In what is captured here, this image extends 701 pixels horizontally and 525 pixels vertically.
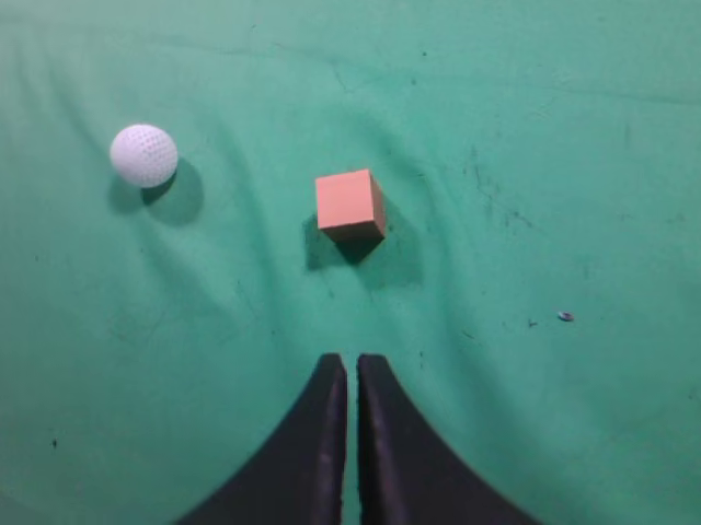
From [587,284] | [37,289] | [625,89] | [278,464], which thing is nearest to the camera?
[278,464]

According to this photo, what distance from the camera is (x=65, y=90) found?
406 millimetres

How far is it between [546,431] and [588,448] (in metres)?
0.020

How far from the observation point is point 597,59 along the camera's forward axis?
315 mm

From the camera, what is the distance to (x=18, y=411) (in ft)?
1.069

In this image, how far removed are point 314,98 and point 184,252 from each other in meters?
0.129

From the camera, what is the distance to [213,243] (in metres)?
0.335

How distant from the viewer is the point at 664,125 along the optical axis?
0.295 metres

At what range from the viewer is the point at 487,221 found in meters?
0.300

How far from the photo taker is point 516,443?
0.859 feet

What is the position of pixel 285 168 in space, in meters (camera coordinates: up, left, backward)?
(0.047, 0.043, -0.341)

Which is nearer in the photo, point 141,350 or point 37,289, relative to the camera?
point 141,350

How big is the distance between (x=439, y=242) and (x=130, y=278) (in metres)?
0.193

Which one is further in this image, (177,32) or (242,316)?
(177,32)

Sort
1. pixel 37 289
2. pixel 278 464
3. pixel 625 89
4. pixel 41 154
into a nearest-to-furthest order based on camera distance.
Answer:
1. pixel 278 464
2. pixel 625 89
3. pixel 37 289
4. pixel 41 154

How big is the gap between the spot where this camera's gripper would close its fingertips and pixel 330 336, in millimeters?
181

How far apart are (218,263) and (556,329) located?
197mm

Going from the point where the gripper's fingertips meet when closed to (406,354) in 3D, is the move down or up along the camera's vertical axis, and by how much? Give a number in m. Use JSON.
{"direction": "down", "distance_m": 0.034}

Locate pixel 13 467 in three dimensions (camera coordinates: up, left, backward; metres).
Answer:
(-0.131, 0.197, -0.313)

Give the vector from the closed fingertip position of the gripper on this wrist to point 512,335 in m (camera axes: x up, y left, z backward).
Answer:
(-0.022, -0.083, -0.157)

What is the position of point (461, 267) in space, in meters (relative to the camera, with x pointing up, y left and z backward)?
(-0.014, -0.060, -0.295)

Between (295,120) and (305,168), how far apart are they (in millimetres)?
36

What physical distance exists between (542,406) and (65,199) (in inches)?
12.93

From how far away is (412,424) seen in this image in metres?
0.086

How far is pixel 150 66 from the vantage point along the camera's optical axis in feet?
1.296

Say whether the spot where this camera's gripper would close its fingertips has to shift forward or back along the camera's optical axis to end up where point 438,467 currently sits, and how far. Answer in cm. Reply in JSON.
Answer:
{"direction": "back", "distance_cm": 4.7}
